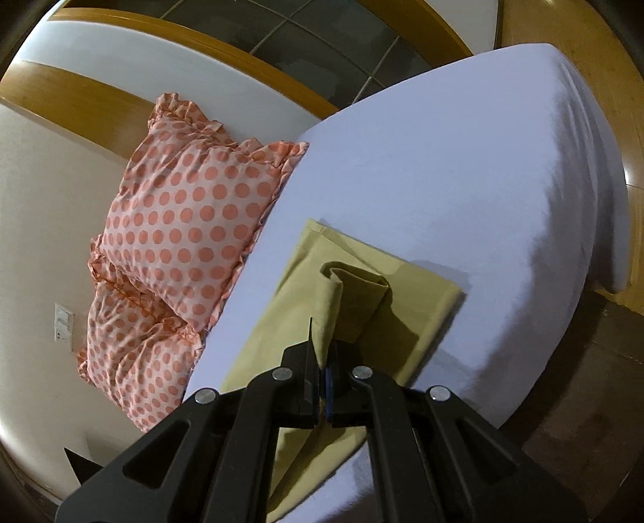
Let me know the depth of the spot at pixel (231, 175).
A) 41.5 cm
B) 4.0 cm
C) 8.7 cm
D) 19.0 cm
A
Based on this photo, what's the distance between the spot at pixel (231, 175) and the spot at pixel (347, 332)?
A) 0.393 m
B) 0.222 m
A
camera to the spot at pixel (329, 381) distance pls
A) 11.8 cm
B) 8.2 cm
B
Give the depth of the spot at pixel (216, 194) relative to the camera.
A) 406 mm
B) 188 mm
A
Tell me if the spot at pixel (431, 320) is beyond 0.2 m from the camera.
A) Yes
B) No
B
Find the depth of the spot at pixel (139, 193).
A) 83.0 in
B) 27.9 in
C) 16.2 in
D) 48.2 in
C
